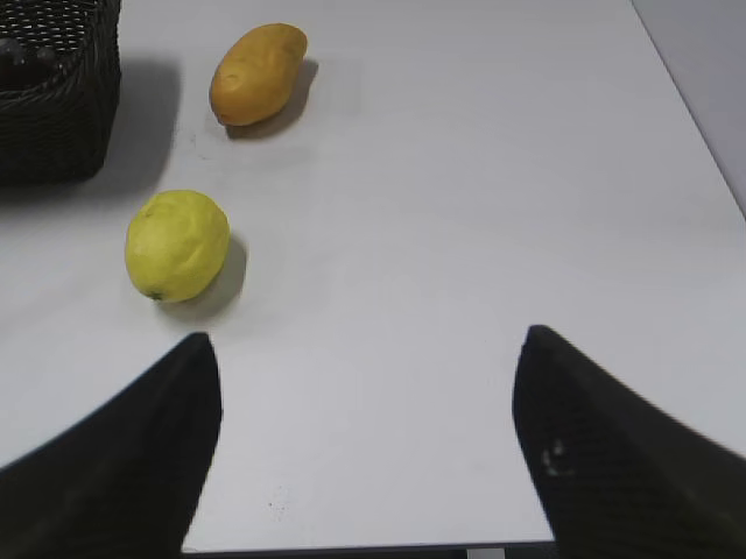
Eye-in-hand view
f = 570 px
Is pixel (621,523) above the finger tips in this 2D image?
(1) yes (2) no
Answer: (2)
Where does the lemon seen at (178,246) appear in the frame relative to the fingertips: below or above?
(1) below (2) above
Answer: (2)
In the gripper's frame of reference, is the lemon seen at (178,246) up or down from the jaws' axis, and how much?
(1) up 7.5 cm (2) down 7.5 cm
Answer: (2)
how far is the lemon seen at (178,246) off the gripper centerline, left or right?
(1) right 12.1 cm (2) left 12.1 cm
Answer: (2)
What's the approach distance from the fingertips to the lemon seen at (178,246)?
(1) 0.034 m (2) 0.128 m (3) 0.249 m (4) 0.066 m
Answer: (3)
